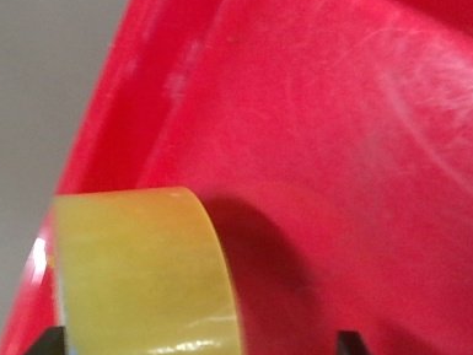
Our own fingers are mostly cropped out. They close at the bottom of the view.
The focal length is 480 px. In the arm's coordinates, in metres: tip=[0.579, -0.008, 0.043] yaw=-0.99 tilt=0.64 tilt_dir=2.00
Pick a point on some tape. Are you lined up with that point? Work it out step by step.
Tape: pixel (151, 304)
Where the gripper would land if it went straight down: (207, 343)
Error right in the image ~ -0.005 m
Error up in the image ~ 0.018 m
Image right, in the arm's axes = (cos(yaw), sin(yaw)) = (cos(-0.99), sin(-0.99)) = (0.549, -0.836)
Image up, in the arm's axes = (-sin(yaw), cos(yaw)) = (0.836, 0.549)
Move = error right * image right + error up * image up = -0.005 * (0.549, -0.836) + 0.018 * (0.836, 0.549) = (0.012, 0.014) m
Target = tip + move = (0.579, -0.008) + (0.012, 0.014) = (0.591, 0.006) m
Distance to move = sqrt(0.012**2 + 0.014**2) = 0.018 m
Lined up (within 0.02 m)? 0.018 < 0.02, so yes
